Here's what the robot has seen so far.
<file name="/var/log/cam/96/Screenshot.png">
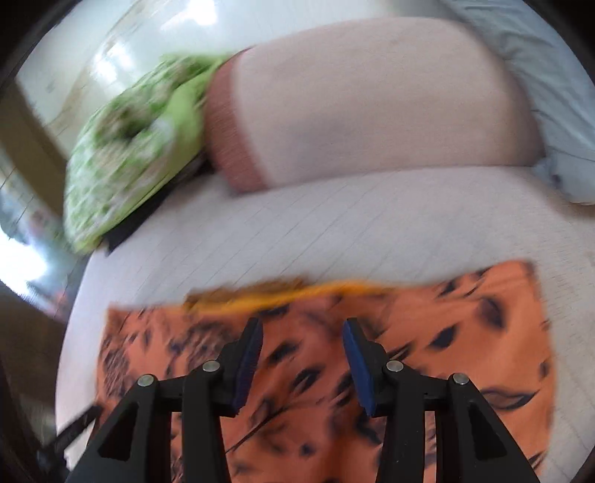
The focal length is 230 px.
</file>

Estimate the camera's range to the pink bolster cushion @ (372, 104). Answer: The camera is 22.2 cm from the pink bolster cushion @ (372, 104).
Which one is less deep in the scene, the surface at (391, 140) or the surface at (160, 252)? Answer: Pretty sure it's the surface at (391, 140).
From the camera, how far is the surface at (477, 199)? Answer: Roughly 19.2 cm from the viewpoint.
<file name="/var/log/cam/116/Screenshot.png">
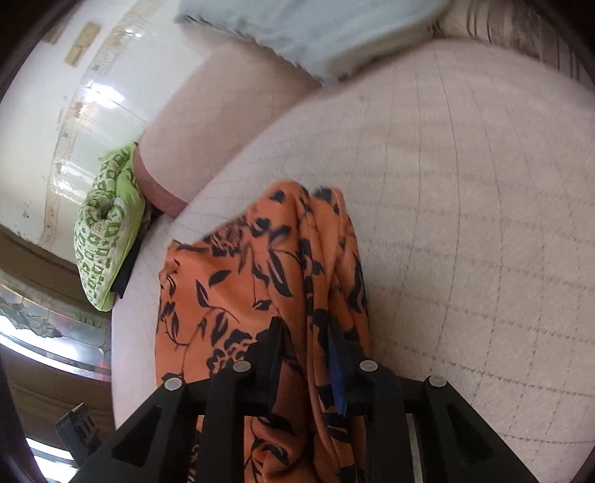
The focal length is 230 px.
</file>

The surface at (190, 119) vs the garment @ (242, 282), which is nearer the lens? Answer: That's the garment @ (242, 282).
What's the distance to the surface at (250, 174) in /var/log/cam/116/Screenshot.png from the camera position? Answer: 33.5 cm, roughly.
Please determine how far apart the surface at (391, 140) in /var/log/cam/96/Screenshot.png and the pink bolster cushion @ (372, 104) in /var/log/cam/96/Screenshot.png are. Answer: Estimated: 5.4 cm.
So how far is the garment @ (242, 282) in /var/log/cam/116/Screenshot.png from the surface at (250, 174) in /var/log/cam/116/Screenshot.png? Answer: Around 23.0 cm.
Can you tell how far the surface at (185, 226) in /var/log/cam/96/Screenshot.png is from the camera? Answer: Approximately 33.1 cm.
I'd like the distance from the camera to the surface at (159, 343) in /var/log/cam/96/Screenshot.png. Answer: Somewhere near 18.8 cm.
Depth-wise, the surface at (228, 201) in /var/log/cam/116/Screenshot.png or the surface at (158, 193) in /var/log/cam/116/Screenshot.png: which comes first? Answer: The surface at (228, 201) in /var/log/cam/116/Screenshot.png is nearer.
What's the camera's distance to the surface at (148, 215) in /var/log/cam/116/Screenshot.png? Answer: It's 54.9 cm away.
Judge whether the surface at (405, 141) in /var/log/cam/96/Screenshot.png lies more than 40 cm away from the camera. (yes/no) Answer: No
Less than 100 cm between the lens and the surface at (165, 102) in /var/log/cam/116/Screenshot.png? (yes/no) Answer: Yes
